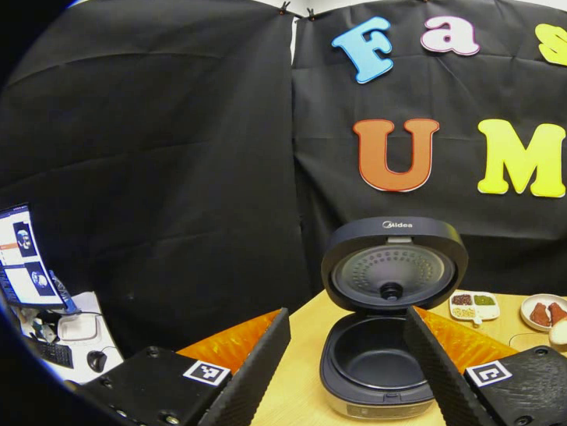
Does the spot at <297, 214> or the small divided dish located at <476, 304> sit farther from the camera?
the spot at <297, 214>
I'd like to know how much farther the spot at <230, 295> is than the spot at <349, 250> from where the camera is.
63cm
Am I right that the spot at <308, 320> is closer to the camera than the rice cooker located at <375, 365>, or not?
nope
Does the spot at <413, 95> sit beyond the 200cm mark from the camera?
nope
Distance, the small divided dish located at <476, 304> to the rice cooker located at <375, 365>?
38cm
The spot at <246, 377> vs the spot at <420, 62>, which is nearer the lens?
the spot at <246, 377>
